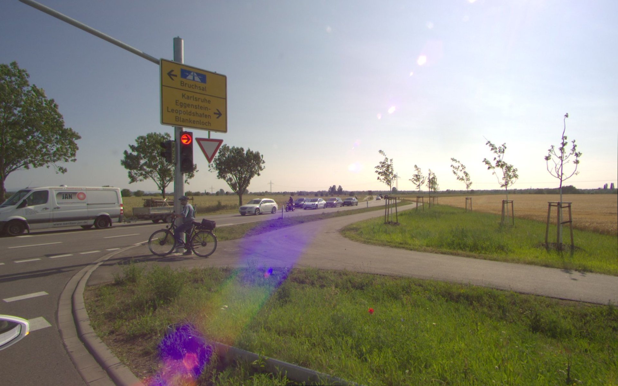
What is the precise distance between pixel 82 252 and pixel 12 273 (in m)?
2.46

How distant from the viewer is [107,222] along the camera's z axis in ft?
58.3

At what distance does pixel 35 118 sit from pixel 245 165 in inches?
955

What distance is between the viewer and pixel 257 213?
2944 centimetres

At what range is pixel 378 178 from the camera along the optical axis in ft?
69.1

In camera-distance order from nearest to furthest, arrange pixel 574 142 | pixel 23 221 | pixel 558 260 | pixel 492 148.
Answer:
pixel 558 260
pixel 574 142
pixel 23 221
pixel 492 148

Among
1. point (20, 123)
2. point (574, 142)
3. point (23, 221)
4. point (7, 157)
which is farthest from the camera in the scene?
point (20, 123)

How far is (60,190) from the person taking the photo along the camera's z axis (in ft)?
52.7

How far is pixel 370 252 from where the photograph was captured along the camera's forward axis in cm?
1055

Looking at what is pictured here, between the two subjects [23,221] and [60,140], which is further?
[60,140]

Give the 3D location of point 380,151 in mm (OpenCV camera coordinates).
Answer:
(4834, -3076, 21549)

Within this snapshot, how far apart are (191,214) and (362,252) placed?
5454mm

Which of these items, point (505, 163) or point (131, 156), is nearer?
point (505, 163)

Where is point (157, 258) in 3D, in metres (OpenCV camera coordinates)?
(-4.05, 1.52, 8.42)

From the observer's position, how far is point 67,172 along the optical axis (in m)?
29.6

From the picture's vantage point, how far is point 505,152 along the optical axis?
70.3 feet

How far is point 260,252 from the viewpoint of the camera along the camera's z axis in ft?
32.5

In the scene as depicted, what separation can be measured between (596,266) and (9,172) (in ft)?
124

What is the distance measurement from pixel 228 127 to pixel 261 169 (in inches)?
1716

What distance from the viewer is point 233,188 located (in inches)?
2000

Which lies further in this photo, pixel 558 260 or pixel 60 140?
pixel 60 140

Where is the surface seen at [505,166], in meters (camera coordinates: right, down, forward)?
(12.87, -2.03, 20.70)

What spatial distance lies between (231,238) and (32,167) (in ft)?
99.5
